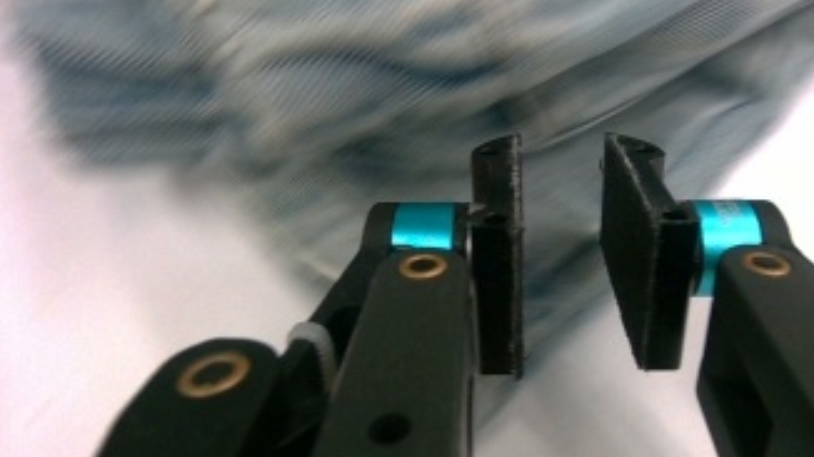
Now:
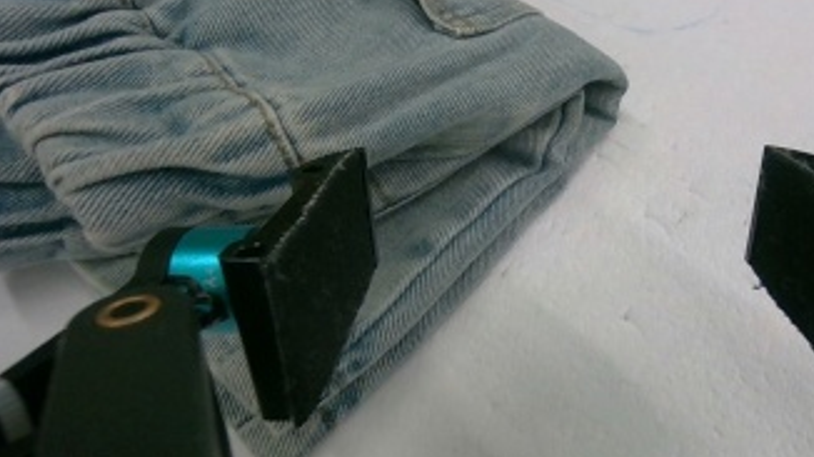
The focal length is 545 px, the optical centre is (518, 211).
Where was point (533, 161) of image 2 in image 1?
[744, 77]
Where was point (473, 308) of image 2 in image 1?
hidden
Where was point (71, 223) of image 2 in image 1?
[219, 127]
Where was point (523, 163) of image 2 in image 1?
[731, 80]
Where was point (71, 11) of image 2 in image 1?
out of view
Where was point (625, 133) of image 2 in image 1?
out of view
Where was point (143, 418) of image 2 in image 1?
on the gripper
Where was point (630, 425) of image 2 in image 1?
out of view
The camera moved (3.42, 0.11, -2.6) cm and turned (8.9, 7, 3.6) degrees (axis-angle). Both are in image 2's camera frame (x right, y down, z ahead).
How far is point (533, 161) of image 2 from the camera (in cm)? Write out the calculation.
Match in image 1: (744, 77)
Lens distortion: small
Without the rotation = (744, 77) rotated by (-8.9, -7, -3.6) degrees = (659, 157)
Disparity in x = 659 - 533 = 126 px
Pixels from centre = 659 - 518 = 141 px
Depth = (focal length * move right - pixels from centre * move ahead) / disparity = (545 * 3.42 - 141 * (-2.6)) / 126 = (1863.9 - (-366.6)) / 126 = 2230.5 / 126 = 17.7 cm
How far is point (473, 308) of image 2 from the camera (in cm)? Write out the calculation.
Match in image 1: hidden, so can't triangulate
Estimated depth: about 15.7 cm
